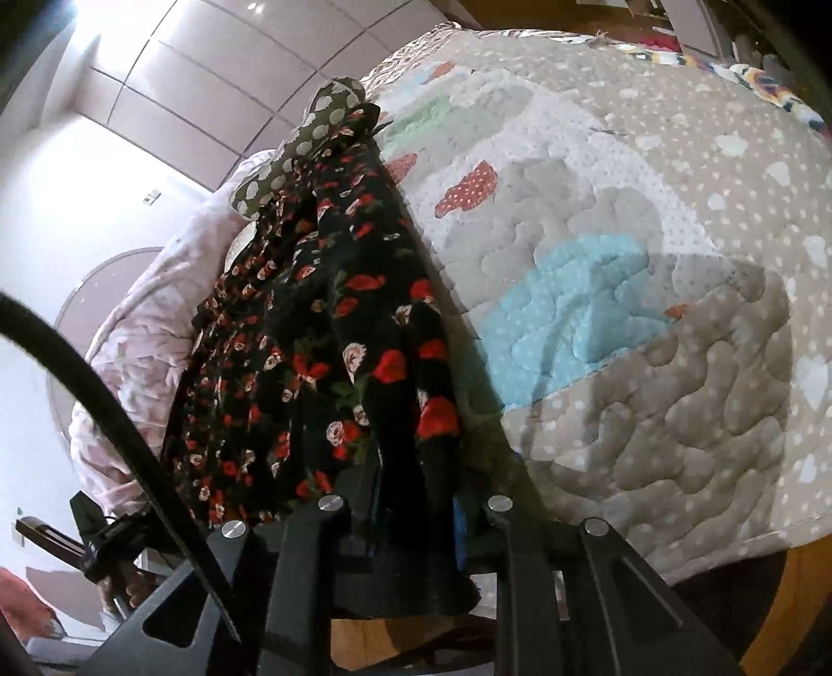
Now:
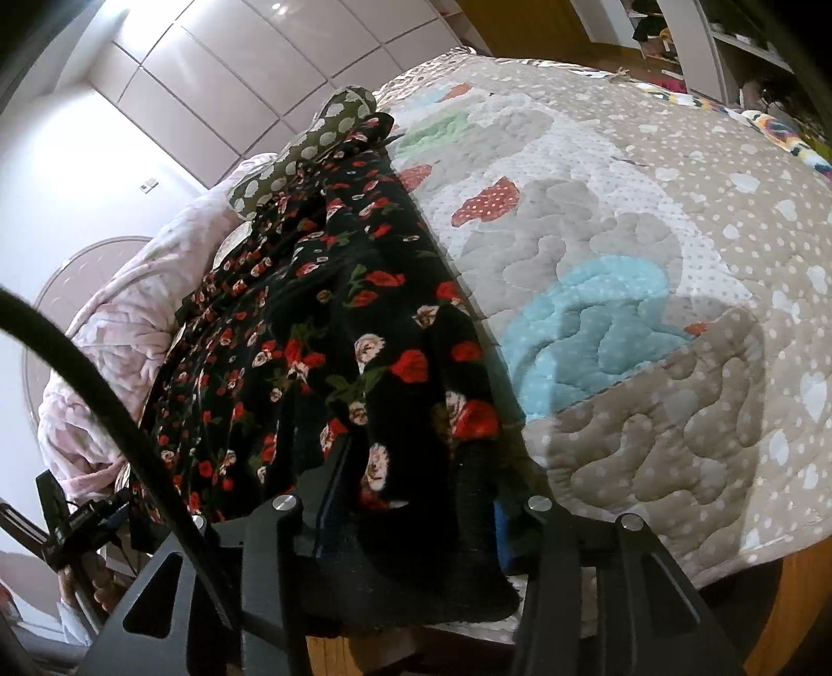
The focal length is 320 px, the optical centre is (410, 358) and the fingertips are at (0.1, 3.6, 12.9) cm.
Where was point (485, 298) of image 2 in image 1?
[466, 290]
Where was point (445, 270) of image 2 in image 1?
[422, 267]
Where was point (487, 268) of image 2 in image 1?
[467, 259]
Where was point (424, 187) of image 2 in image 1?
[411, 177]
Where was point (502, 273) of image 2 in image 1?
[480, 264]
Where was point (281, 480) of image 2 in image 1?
[294, 474]
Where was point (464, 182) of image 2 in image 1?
[447, 169]
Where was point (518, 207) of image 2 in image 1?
[496, 193]
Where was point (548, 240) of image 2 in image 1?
[525, 225]
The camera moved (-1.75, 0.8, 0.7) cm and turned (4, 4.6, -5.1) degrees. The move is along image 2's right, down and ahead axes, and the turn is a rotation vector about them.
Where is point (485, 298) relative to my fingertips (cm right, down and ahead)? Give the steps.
Same point in image 1: (466, 290)
Lens distortion: small
Without the rotation = (466, 290) rotated by (-4, -4.6, 5.1) degrees = (444, 318)
Disparity in x = 444 − 485 = -41 px
Pixels from centre = 444 − 410 = 34 px
Depth = (focal length × move right − pixels from centre × move ahead) ÷ disparity = (320 × (-1.75) − 34 × 0.7) ÷ (-41) = (-560 − 23.8) ÷ (-41) = -583.8 ÷ (-41) = 14.2 cm
Right of the camera ≈ 3.4 cm
Down from the camera ≈ -2.8 cm
Offset = (right, down, depth) − fingertips = (3.4, -2.8, 14.2) − (0.1, 3.6, 12.9) = (3.3, -6.4, 1.3) cm
Would closing now pinch that exact spot? no
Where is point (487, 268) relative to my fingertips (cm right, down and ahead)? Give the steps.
Same point in image 1: (467, 259)
Lens distortion: small
Without the rotation = (467, 259) rotated by (-4, -4.6, 5.1) degrees = (447, 288)
Disparity in x = 447 − 487 = -40 px
Pixels from centre = 447 − 410 = 37 px
Depth = (focal length × move right − pixels from centre × move ahead) ÷ disparity = (320 × (-1.75) − 37 × 0.7) ÷ (-40) = (-560 − 25.9) ÷ (-40) = -585.9 ÷ (-40) = 14.6 cm
Right of the camera ≈ 3.7 cm
Down from the camera ≈ -4.3 cm
Offset = (right, down, depth) − fingertips = (3.7, -4.3, 14.6) − (0.1, 3.6, 12.9) = (3.6, -7.9, 1.7) cm
Would closing now pinch that exact spot? no
